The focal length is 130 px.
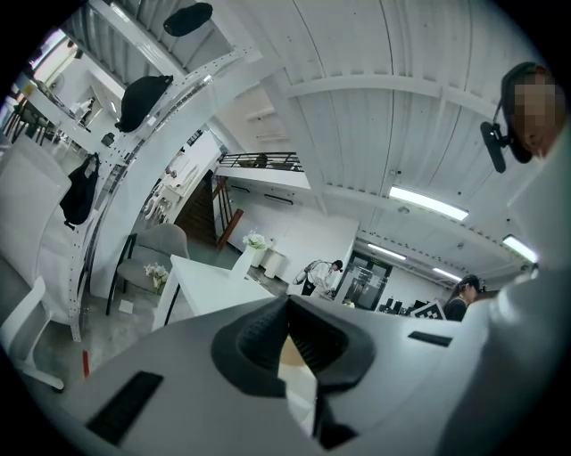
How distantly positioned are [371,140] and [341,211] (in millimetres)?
2306

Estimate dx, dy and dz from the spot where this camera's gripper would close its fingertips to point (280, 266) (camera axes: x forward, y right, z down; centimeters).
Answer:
(366.6, -14.6, 105.5)

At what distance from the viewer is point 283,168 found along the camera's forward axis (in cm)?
387.7

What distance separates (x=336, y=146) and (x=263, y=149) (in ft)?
14.74

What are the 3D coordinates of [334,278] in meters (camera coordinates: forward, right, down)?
(3.089, 1.197, 1.234)

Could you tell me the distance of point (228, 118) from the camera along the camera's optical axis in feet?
15.01

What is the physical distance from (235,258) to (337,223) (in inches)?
125.77

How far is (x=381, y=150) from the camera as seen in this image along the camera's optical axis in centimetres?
146.9

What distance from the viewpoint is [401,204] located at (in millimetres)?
2035

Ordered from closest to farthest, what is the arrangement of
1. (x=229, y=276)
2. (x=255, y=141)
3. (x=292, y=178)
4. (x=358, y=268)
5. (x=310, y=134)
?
(x=229, y=276), (x=310, y=134), (x=292, y=178), (x=358, y=268), (x=255, y=141)

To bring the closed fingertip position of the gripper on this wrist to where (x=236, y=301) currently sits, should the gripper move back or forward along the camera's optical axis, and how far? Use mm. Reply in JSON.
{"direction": "forward", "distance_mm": 420}

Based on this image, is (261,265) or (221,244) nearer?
(221,244)

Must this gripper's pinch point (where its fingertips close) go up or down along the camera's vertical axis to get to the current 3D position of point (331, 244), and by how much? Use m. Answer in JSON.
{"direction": "down", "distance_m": 0.382}

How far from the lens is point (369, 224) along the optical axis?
11.129ft

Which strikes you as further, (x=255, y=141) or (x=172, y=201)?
(x=255, y=141)

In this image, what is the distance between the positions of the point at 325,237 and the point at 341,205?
967 millimetres

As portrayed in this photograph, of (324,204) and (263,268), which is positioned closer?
(324,204)

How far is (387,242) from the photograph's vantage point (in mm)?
3506

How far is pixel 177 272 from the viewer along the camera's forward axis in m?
0.47

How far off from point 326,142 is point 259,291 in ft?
7.28

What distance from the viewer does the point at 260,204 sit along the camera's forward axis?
191.21 inches

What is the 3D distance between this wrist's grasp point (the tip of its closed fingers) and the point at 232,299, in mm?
547

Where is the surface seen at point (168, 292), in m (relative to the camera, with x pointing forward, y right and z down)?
(0.534, -0.616, 0.339)

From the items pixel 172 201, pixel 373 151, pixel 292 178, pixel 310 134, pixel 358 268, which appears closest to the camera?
pixel 373 151

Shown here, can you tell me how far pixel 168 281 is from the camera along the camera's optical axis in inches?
21.35

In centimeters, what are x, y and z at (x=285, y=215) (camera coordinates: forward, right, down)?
(431.9, 1.7, -40.1)

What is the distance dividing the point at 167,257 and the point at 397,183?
3112 millimetres
